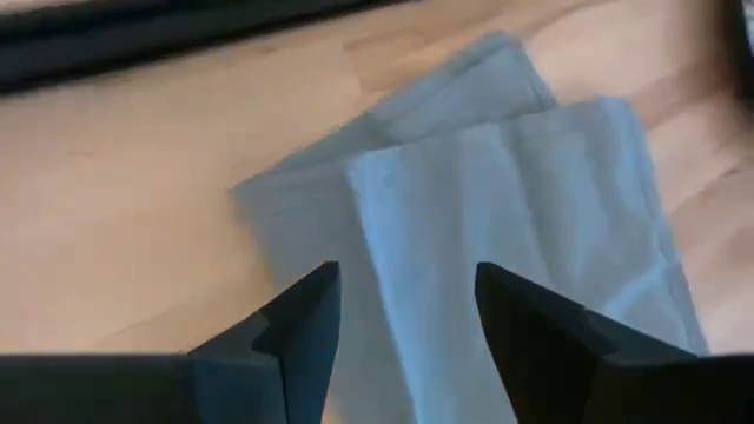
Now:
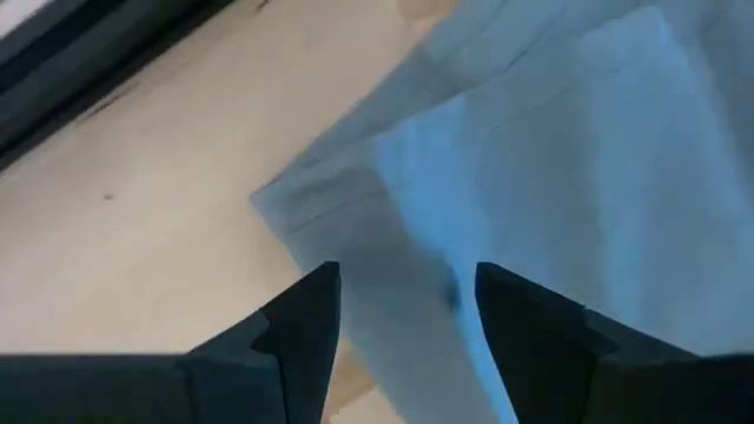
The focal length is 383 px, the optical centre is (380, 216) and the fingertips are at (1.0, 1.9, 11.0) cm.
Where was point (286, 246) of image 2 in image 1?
[253, 227]
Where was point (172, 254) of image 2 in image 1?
[141, 220]
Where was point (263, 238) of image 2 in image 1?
[232, 219]
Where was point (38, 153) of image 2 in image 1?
[23, 101]
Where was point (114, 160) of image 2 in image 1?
[104, 127]
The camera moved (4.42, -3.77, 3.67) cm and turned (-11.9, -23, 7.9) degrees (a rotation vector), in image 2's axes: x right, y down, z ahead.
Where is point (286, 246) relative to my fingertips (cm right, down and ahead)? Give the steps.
In image 1: (253, 227)
Lens distortion: small
Without the rotation = (253, 227) rotated by (11.9, 23, -7.9) degrees = (408, 154)
Disparity in x = 408 - 286 = 122 px
Pixels from centre = 408 - 380 = 28 px
Depth = (focal length * move right - pixels from centre * move ahead) / disparity = (383 * 4.42 - 28 * 3.67) / 122 = (1692.86 - 102.76) / 122 = 1590.1 / 122 = 13.0 cm
Right of the camera = (x - centre x) * depth / focal length = (286 - 380) * 13.0 / 383 = -3.2 cm
Down from the camera = (y - centre y) * depth / focal length = (246 - 216) * 13.0 / 383 = 1.0 cm
Offset = (right, down, depth) - fingertips = (-3.2, 1.0, 13.0) - (1.0, 1.9, 11.0) = (-4.2, -0.9, 2.0) cm
Would closing now pinch that exact spot? no
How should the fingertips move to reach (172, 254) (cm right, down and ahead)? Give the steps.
In image 1: (141, 220)
Lens distortion: small
Without the rotation = (141, 220) rotated by (11.9, 23, -7.9) degrees = (315, 163)
Disparity in x = 315 - 172 = 143 px
Pixels from centre = 315 - 380 = -65 px
Depth = (focal length * move right - pixels from centre * move ahead) / disparity = (383 * 4.42 - (-65) * 3.67) / 143 = (1692.86 - (-238.55)) / 143 = 1931.41 / 143 = 13.5 cm
Right of the camera = (x - centre x) * depth / focal length = (172 - 380) * 13.5 / 383 = -7.3 cm
Down from the camera = (y - centre y) * depth / focal length = (254 - 216) * 13.5 / 383 = 1.3 cm
Offset = (right, down, depth) - fingertips = (-7.3, 1.3, 13.5) - (1.0, 1.9, 11.0) = (-8.3, -0.6, 2.5) cm
Would closing now pinch that exact spot? no
